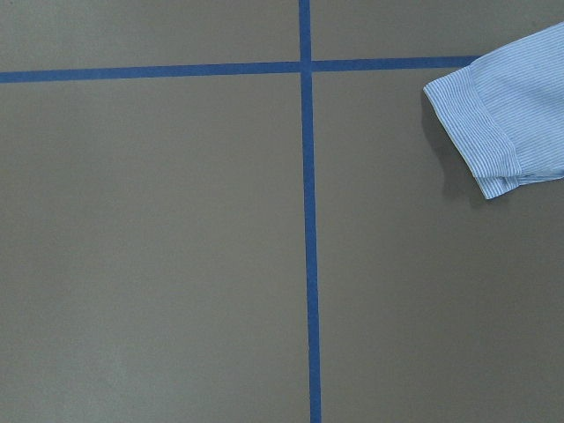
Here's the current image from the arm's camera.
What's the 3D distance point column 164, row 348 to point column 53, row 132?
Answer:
They're about 22 centimetres apart.
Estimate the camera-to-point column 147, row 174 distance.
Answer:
Roughly 37 centimetres from the viewpoint.
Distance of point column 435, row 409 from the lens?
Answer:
The depth is 37 centimetres.
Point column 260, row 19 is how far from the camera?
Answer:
Approximately 37 centimetres.
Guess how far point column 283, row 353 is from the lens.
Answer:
Its depth is about 37 centimetres.
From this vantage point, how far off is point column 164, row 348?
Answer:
37 centimetres, roughly.
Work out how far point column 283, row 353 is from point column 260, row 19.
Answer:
Somewhere around 30 centimetres.
